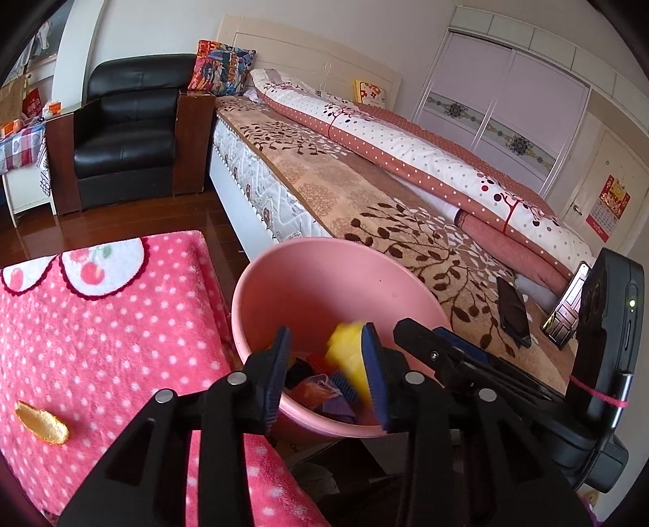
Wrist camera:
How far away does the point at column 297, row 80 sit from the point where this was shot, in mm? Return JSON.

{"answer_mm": 1202}

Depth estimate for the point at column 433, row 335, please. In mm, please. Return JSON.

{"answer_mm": 137}

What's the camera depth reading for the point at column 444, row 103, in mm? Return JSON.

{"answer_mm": 2119}

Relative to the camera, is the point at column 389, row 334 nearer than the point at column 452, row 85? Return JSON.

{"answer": true}

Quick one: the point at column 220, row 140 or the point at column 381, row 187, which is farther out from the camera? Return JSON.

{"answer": "point at column 220, row 140"}

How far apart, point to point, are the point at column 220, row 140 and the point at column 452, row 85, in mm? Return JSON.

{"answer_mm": 2583}

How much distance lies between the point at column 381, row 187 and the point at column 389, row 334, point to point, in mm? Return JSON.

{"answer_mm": 352}

